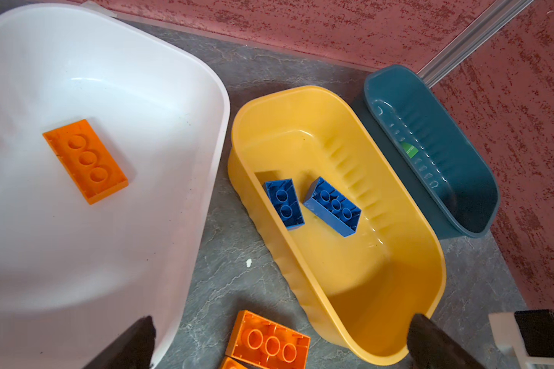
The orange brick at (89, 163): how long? 6.6 cm
